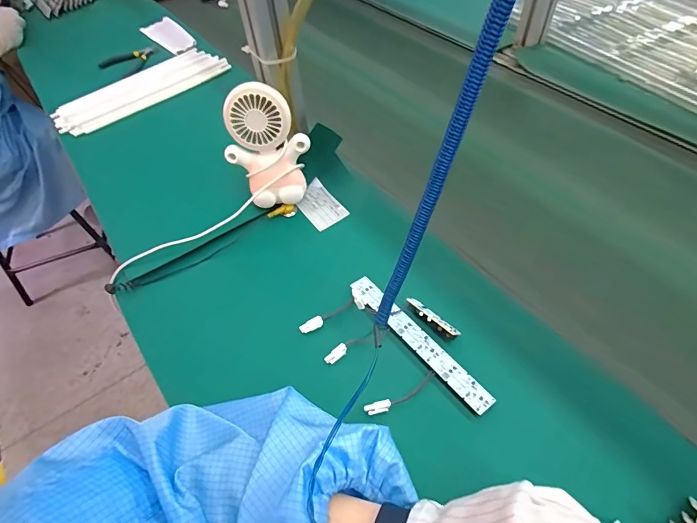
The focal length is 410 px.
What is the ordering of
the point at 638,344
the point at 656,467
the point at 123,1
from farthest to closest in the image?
the point at 123,1, the point at 638,344, the point at 656,467

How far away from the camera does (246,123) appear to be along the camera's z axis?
50.1 cm

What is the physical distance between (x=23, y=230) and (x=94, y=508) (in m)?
1.380

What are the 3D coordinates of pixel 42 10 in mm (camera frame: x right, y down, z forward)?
(-901, -736, 1195)

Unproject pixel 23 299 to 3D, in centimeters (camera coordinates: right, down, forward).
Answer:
(-121.4, 14.2, 147.4)

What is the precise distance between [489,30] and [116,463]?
37.5cm

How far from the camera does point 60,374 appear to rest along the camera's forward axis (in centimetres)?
131.7

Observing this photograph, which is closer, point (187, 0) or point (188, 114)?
point (188, 114)

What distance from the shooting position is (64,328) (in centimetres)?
141.6

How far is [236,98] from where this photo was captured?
0.484 metres

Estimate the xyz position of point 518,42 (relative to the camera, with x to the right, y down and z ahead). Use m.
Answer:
(0.328, -0.423, 0.811)

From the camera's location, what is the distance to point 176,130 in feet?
2.329

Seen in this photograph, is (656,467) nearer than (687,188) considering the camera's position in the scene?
Yes

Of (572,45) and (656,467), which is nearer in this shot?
(656,467)

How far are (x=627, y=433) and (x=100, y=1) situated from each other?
155.6 centimetres

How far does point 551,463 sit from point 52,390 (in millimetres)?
1481

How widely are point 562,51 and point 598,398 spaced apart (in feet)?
2.160

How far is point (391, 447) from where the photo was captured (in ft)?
1.036

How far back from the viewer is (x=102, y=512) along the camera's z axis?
0.258 metres

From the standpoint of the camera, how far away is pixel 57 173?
120.5 cm

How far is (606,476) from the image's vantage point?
39.2 centimetres

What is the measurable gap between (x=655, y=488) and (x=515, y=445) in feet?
0.425

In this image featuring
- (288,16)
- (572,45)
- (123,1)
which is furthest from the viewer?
(123,1)
